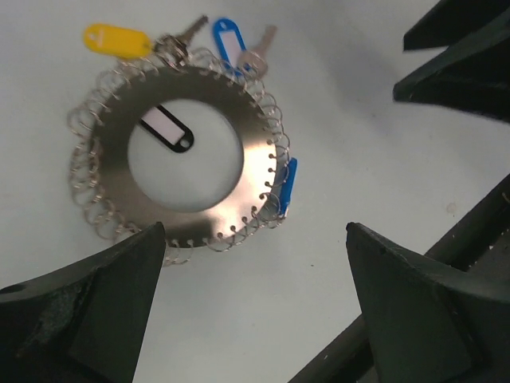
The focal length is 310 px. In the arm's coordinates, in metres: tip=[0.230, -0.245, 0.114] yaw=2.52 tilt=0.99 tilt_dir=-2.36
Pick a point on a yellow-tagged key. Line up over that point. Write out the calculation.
Yellow-tagged key: pixel (117, 40)
Where the gripper would land: (225, 227)
Error right in the image ≈ -0.084 m
Error up in the image ≈ 0.141 m
Image right, in the arm's axes = (cos(yaw), sin(yaw)) = (cos(2.52), sin(2.52)) = (-0.813, 0.582)
Image up, in the arm's axes = (-sin(yaw), cos(yaw)) = (-0.582, -0.813)
Move = error right × image right + error up × image up = -0.084 × (-0.813, 0.582) + 0.141 × (-0.582, -0.813) = (-0.014, -0.164) m
Goal = tip + move = (0.230, -0.245) + (-0.014, -0.164) = (0.216, -0.409) m
Length of the move = √((-0.014)² + (-0.164)²) = 0.165 m
Lined up to begin with (within 0.02 m)? 0.165 ≥ 0.02, so no
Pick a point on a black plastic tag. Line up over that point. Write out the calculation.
Black plastic tag: pixel (167, 127)
Where the gripper would land: (225, 227)
Error right in the image ≈ -0.045 m
Error up in the image ≈ 0.077 m
Image right, in the arm's axes = (cos(yaw), sin(yaw)) = (cos(2.52), sin(2.52)) = (-0.813, 0.582)
Image up, in the arm's axes = (-sin(yaw), cos(yaw)) = (-0.582, -0.813)
Move = error right × image right + error up × image up = -0.045 × (-0.813, 0.582) + 0.077 × (-0.582, -0.813) = (-0.008, -0.089) m
Goal = tip + move = (0.230, -0.245) + (-0.008, -0.089) = (0.222, -0.334) m
Length of the move = √((-0.008)² + (-0.089)²) = 0.089 m
Lined up to begin with (within 0.02 m)? 0.089 ≥ 0.02, so no
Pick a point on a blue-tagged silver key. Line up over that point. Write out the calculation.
Blue-tagged silver key: pixel (240, 48)
Where the gripper would land: (225, 227)
Error right in the image ≈ 0.011 m
Error up in the image ≈ 0.148 m
Image right, in the arm's axes = (cos(yaw), sin(yaw)) = (cos(2.52), sin(2.52)) = (-0.813, 0.582)
Image up, in the arm's axes = (-sin(yaw), cos(yaw)) = (-0.582, -0.813)
Move = error right × image right + error up × image up = 0.011 × (-0.813, 0.582) + 0.148 × (-0.582, -0.813) = (-0.095, -0.114) m
Goal = tip + move = (0.230, -0.245) + (-0.095, -0.114) = (0.135, -0.359) m
Length of the move = √((-0.095)² + (-0.114)²) = 0.148 m
Lined up to begin with (within 0.02 m)? 0.148 ≥ 0.02, so no
